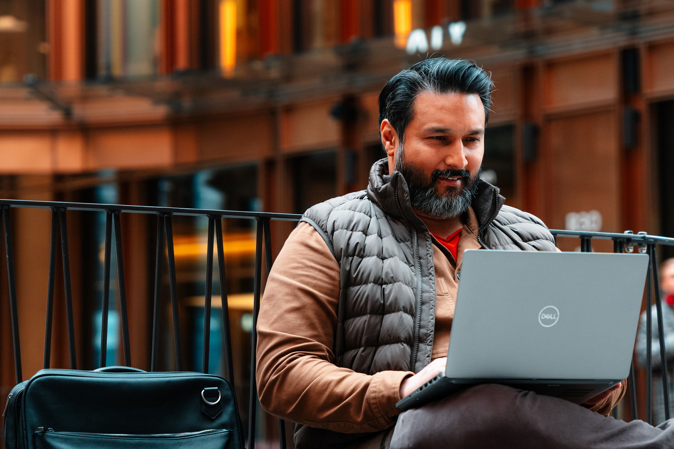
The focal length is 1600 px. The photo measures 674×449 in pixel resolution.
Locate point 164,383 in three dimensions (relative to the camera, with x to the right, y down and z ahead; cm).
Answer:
(-50, 46, 462)

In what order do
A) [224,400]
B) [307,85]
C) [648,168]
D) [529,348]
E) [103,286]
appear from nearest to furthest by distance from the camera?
1. [529,348]
2. [224,400]
3. [103,286]
4. [648,168]
5. [307,85]

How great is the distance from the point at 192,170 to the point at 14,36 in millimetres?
3617

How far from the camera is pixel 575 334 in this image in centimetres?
391

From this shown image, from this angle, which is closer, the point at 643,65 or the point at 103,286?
the point at 103,286

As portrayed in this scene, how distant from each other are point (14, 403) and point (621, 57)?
11895mm

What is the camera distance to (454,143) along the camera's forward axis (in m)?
4.97

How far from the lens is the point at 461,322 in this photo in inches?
147

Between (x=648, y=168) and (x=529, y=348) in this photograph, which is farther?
(x=648, y=168)

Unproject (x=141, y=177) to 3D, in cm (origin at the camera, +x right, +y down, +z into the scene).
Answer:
(-292, -71, 2400)

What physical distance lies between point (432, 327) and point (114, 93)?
60.1ft

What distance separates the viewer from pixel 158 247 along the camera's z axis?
645 centimetres

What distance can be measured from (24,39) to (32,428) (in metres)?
20.4

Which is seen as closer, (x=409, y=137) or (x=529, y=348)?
(x=529, y=348)

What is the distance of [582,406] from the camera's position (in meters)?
4.07

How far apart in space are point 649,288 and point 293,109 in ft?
45.6

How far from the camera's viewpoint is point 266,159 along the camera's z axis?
70.0 feet

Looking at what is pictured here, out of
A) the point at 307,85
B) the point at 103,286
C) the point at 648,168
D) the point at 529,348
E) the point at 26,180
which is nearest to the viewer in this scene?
the point at 529,348

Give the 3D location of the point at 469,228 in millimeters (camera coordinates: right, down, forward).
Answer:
(437, 12, 5268)

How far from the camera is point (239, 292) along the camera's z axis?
851 inches

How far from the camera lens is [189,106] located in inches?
873

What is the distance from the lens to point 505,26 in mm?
16105

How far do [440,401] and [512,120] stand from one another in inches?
520
